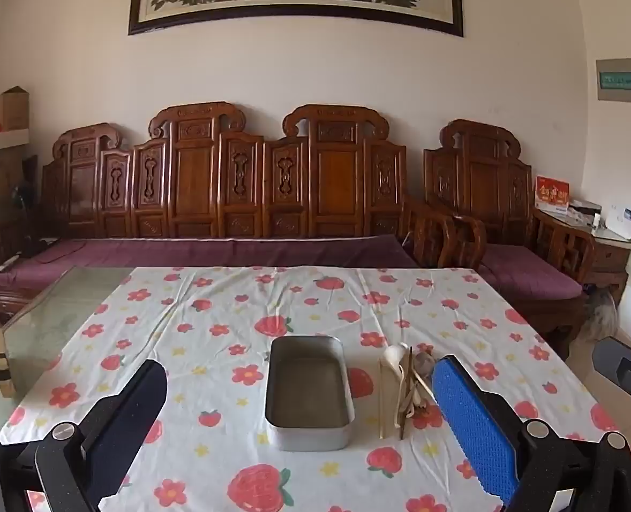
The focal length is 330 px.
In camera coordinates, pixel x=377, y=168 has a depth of 1.5 m.
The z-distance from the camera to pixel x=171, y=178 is 1.5 m.
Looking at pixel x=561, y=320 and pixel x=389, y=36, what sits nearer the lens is pixel x=561, y=320.
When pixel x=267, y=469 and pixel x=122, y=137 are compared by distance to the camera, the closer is pixel x=267, y=469.
